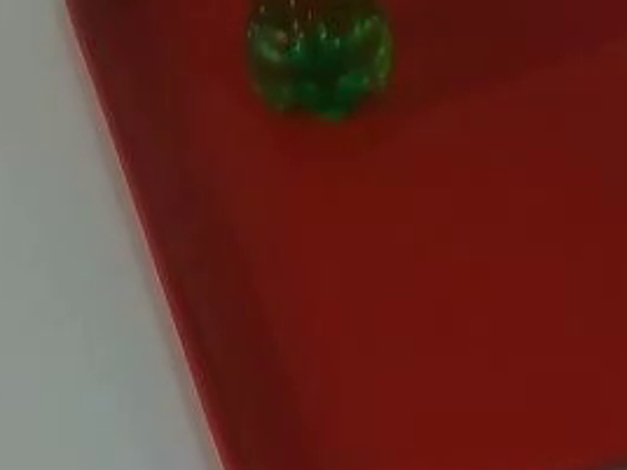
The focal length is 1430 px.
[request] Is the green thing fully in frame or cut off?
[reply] It's cut off by the top edge of the photo.
[request] Which is farther from the spot the photo was taken from, the point at 361,68 or the tray at 607,340? Reply in plain English.
[reply] The point at 361,68 sits farther back.
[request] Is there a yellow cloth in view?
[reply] No, there's no yellow cloth in view.
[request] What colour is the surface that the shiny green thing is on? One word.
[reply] Red
[request] In this photo, does the point at 321,244 lie less than 100 cm from the point the shot was taken from? Write 1 for yes and 0 for no.
[reply] 1
[request] I'd like the distance from the camera to the point at 204,302. Reply in plain English.
[reply] 53.3 cm from the camera.
[request] Tell me if the point at 249,314 is beyond 100 cm from the camera. Write 1 for yes and 0 for no.
[reply] 0
